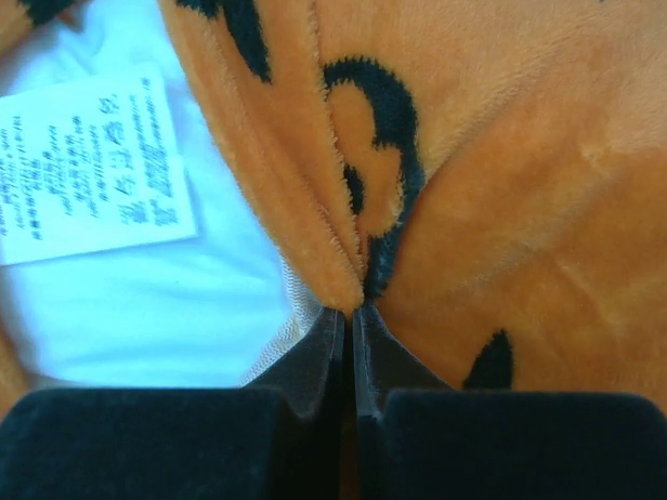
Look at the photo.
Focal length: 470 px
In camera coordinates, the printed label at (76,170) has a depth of 14.7 cm.
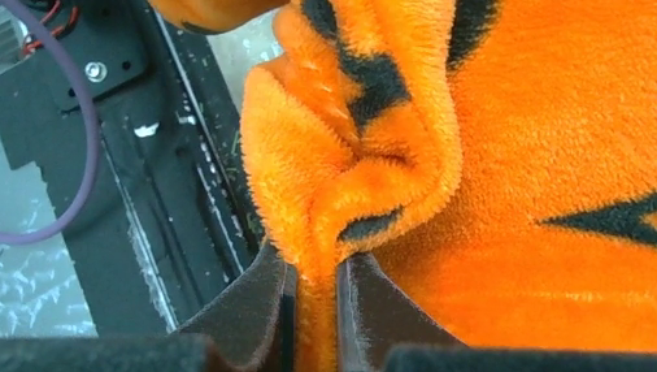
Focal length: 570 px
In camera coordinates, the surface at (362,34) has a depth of 11.8 cm.
